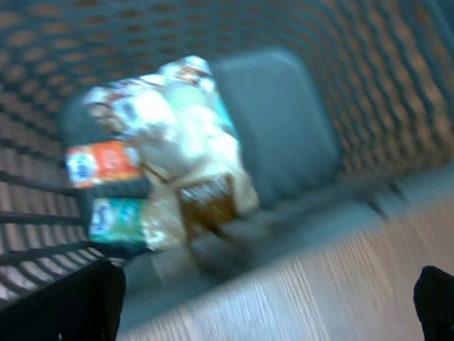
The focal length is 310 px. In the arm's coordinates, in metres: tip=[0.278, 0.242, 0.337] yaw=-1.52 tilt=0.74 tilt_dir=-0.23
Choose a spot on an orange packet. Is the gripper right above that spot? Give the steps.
Orange packet: pixel (102, 162)
Spot straight below the gripper: (229, 265)
Offset right in the picture ≈ -0.128 m
Offset up in the picture ≈ 0.107 m
Picture right, in the arm's axes = (cos(yaw), sin(yaw)) = (cos(-1.52), sin(-1.52)) = (0.051, -0.999)
Picture up, in the arm's axes = (-sin(yaw), cos(yaw)) = (0.999, 0.051)
Move = offset right × picture right + offset up × picture up = -0.128 × (0.051, -0.999) + 0.107 × (0.999, 0.051) = (0.100, 0.133) m
New position = tip + move = (0.278, 0.242) + (0.100, 0.133) = (0.378, 0.375) m
Distance to move = √(0.100² + 0.133²) = 0.166 m
Lined up (within 0.02 m)? 0.166 ≥ 0.02, so no
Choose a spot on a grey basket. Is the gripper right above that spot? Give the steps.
Grey basket: pixel (380, 94)
Spot straight below the gripper: (229, 265)
Offset right in the picture ≈ 0.185 m
Offset up in the picture ≈ 0.186 m
Picture right, in the arm's axes = (cos(yaw), sin(yaw)) = (cos(-1.52), sin(-1.52)) = (0.051, -0.999)
Picture up, in the arm's axes = (-sin(yaw), cos(yaw)) = (0.999, 0.051)
Move = offset right × picture right + offset up × picture up = 0.185 × (0.051, -0.999) + 0.186 × (0.999, 0.051) = (0.195, -0.175) m
New position = tip + move = (0.278, 0.242) + (0.195, -0.175) = (0.473, 0.067) m
Distance to move = √(0.195² + (-0.175)²) = 0.262 m
Lined up (within 0.02 m)? 0.262 ≥ 0.02, so no
